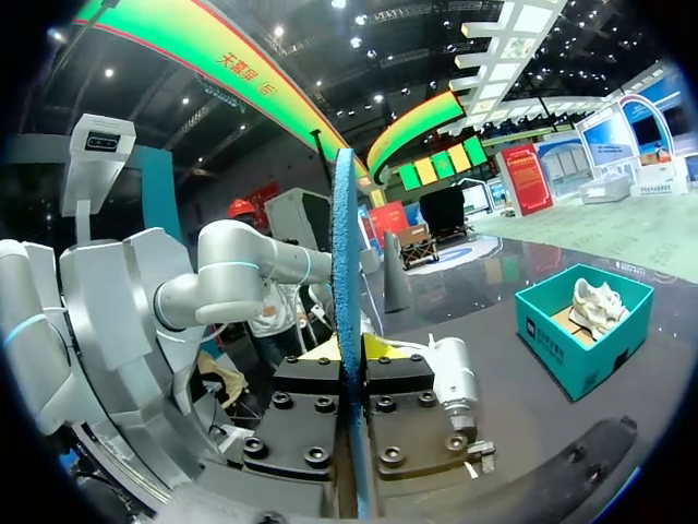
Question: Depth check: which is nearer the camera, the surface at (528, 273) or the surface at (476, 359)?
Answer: The surface at (476, 359).

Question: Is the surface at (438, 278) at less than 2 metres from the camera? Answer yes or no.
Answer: No.

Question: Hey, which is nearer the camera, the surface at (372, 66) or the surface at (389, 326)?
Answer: The surface at (389, 326).

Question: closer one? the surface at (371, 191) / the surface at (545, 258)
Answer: The surface at (545, 258).

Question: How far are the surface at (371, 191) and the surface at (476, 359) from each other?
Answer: 8.05 metres.

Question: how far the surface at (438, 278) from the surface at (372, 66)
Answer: 5.94 metres.

